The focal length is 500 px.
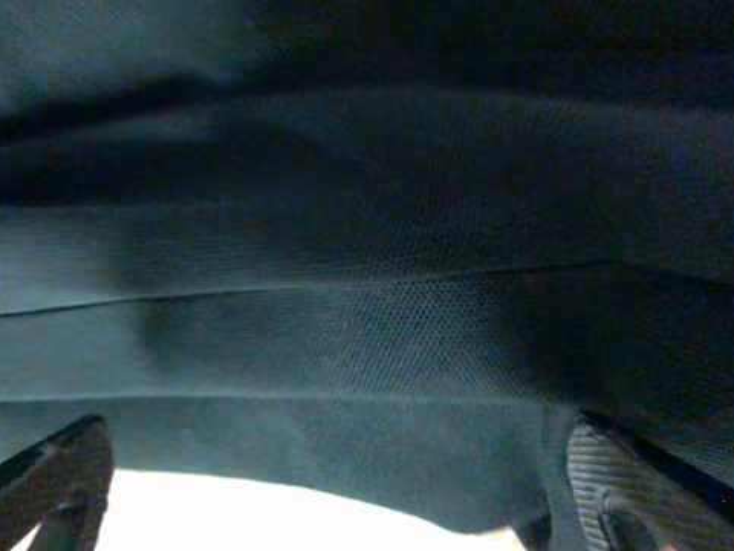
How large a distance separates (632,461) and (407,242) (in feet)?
0.16

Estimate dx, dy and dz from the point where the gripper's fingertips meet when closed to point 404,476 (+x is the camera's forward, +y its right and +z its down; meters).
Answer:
(0.028, 0.015, 0.015)

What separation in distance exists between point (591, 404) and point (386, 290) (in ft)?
0.14

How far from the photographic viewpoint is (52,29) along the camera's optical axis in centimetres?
9.2

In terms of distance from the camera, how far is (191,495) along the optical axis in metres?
0.16

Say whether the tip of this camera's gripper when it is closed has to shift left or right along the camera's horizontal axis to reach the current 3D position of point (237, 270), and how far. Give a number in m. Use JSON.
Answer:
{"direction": "left", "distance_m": 0.018}

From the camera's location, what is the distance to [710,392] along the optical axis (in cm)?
8.9

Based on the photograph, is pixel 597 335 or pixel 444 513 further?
pixel 444 513

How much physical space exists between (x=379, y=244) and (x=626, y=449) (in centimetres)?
5.1

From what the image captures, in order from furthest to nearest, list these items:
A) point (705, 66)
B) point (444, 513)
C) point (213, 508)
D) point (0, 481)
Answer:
1. point (213, 508)
2. point (444, 513)
3. point (705, 66)
4. point (0, 481)

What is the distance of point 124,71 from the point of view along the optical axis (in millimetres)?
96

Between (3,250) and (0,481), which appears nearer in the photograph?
(0,481)

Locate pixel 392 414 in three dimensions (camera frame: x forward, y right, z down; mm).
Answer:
(118, 6, 33)

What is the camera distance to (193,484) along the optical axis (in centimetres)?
15.6

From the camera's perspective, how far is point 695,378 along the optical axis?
8.9cm

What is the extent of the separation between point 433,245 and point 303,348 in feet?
0.11

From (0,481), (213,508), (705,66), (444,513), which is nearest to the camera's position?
(0,481)

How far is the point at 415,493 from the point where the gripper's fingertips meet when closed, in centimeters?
3.9

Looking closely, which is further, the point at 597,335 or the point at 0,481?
the point at 597,335

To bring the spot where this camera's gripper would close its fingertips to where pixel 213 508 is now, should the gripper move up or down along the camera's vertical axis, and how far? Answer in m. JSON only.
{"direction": "down", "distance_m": 0.042}

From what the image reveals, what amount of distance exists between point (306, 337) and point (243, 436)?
0.05 meters

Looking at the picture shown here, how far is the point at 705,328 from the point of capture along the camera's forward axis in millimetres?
88

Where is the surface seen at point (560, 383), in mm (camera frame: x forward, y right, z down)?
(91, 35, 19)

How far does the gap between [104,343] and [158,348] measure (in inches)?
0.53

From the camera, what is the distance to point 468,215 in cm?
8.4

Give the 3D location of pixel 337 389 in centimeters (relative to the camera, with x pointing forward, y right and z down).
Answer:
(9.7, -0.6, 2.2)

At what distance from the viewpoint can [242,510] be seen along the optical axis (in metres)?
0.16
